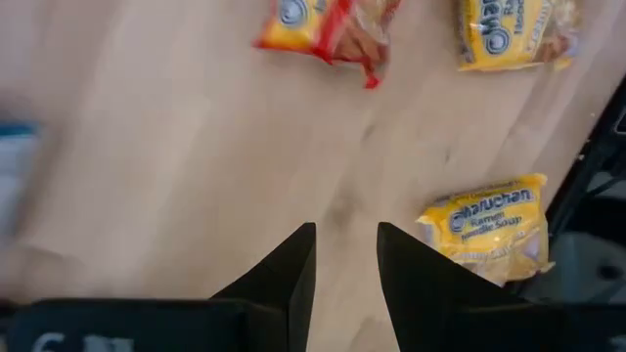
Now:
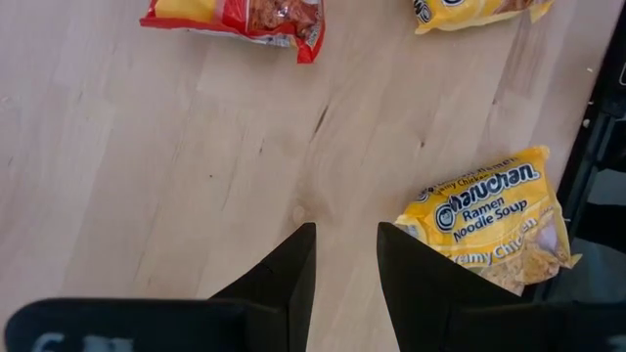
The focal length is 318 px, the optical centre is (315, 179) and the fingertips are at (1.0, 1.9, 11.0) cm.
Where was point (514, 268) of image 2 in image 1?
[502, 267]
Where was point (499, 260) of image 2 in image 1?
[492, 260]
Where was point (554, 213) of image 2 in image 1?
[540, 229]
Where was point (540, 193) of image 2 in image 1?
[533, 212]
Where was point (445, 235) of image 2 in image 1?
[454, 236]
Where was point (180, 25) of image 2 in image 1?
[278, 50]
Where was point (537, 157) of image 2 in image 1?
[536, 184]
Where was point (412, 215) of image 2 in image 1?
[430, 217]
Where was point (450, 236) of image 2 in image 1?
[458, 236]
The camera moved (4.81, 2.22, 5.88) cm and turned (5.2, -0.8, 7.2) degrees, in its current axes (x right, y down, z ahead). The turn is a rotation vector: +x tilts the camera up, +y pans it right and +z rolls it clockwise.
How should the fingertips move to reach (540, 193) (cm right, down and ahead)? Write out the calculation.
Match in image 1: (533, 212)
Lens distortion: small
Without the rotation = (533, 212) rotated by (-5.2, 0.8, -7.2) degrees = (546, 213)
Parallax in y = 213 − 193 = 20 px
Pixels from centre = 213 − 179 = 34 px
Depth = (focal length × move down − pixels from centre × move ahead) ÷ parallax = (318 × 2.22 − 34 × 5.88) ÷ 20 = (705.96 − 199.92) ÷ 20 = 506.04 ÷ 20 = 25.3 cm
Right of the camera ≈ 18.1 cm
Down from the camera ≈ 1.1 cm
Offset = (right, down, depth) − fingertips = (18.1, 1.1, 25.3) − (1.0, 1.9, 11.0) = (17.1, -0.8, 14.3) cm
Between the fingers? no
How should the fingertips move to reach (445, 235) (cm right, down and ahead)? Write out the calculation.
Match in image 1: (454, 236)
Lens distortion: small
Without the rotation = (454, 236) rotated by (-5.2, 0.8, -7.2) degrees = (470, 248)
Parallax in x = 470 − 445 = 25 px
Pixels from centre = 470 − 315 = 155 px
Depth = (focal length × move right − pixels from centre × move ahead) ÷ parallax = (318 × 4.81 − 155 × 5.88) ÷ 25 = (1529.58 − 911.4) ÷ 25 = 618.18 ÷ 25 = 24.7 cm
Right of the camera = (x − centre x) × depth ÷ focal length = (445 − 315) × 24.7 ÷ 318 = 10.1 cm
Down from the camera = (y − centre y) × depth ÷ focal length = (235 − 179) × 24.7 ÷ 318 = 4.3 cm
Offset = (right, down, depth) − fingertips = (10.1, 4.3, 24.7) − (1.0, 1.9, 11.0) = (9.1, 2.4, 13.7) cm
Between the fingers? no
